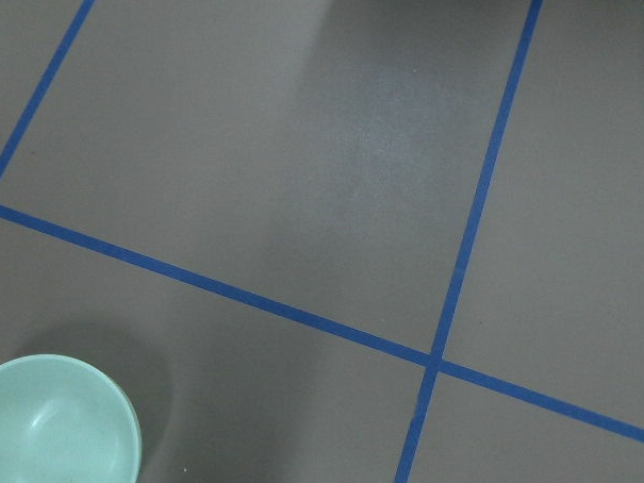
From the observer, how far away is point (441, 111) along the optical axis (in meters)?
0.45

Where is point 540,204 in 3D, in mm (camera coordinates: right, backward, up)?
(193, -435, 32)

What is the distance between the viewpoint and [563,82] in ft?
1.52

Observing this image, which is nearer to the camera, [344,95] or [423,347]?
[423,347]

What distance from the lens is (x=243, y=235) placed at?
41.9 cm

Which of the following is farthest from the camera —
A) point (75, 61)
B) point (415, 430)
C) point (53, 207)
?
point (75, 61)

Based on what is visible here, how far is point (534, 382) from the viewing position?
402mm

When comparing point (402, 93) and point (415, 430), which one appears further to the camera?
point (402, 93)

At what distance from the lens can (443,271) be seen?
419mm

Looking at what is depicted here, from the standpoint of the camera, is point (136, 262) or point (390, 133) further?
point (390, 133)

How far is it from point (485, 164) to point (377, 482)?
0.929 feet

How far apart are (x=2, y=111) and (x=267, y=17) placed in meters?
0.25

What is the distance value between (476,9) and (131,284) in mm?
410

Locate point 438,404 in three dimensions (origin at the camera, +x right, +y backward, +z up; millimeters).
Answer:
(93, -395, -131)

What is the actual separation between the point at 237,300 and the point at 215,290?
0.067 feet

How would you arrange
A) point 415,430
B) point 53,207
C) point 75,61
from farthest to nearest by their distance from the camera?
point 75,61
point 53,207
point 415,430

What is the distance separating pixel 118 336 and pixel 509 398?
32.0cm

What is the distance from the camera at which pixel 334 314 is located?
40.7cm

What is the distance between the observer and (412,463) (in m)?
0.39

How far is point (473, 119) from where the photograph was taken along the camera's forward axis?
0.45 metres

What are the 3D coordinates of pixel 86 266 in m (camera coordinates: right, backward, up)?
(-0.196, -0.407, -0.021)

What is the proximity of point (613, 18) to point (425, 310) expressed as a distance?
0.35m

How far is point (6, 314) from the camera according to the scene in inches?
15.58
